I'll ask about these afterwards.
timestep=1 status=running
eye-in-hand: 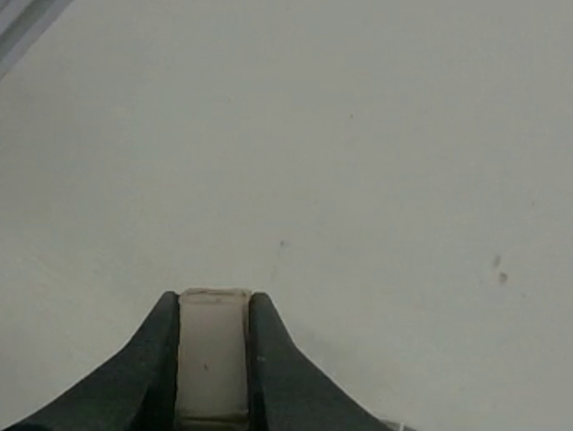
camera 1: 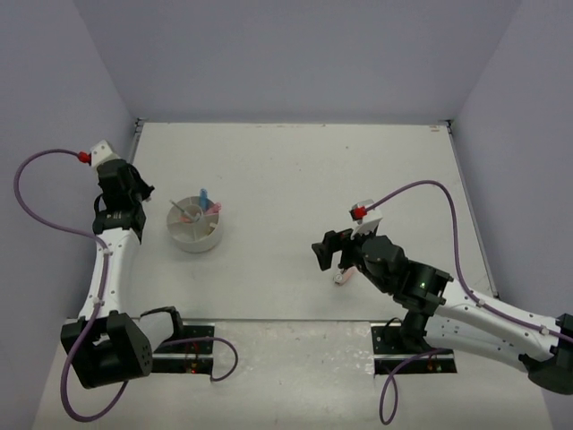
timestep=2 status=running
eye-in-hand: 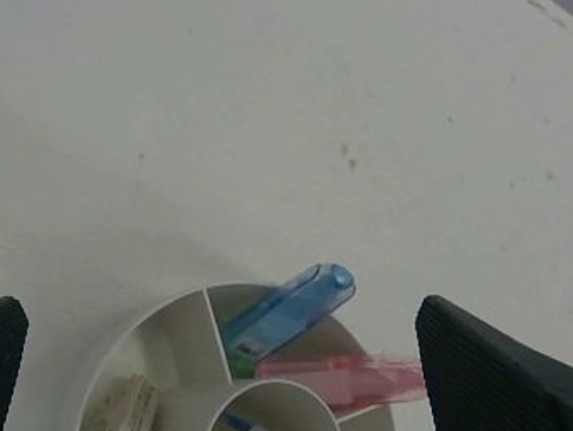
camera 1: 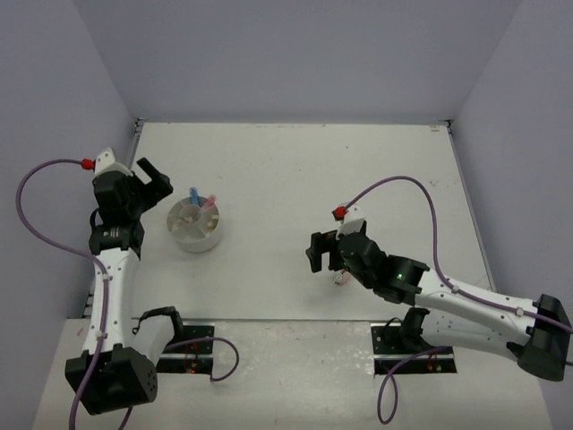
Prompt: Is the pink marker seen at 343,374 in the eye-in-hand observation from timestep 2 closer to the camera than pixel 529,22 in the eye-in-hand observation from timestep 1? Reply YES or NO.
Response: YES

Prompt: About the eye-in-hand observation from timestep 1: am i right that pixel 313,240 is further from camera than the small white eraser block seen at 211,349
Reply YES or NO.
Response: YES

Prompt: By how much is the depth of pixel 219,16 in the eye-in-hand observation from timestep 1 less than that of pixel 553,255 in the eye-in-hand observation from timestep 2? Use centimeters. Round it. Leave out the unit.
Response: 11

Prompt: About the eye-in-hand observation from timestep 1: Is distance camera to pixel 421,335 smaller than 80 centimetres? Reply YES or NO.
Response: YES

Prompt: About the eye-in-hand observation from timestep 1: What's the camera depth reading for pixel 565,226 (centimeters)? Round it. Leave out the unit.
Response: 44

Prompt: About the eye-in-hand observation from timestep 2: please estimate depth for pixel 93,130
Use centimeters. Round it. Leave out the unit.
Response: 37

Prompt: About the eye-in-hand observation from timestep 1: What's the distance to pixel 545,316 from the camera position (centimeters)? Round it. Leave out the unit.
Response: 41

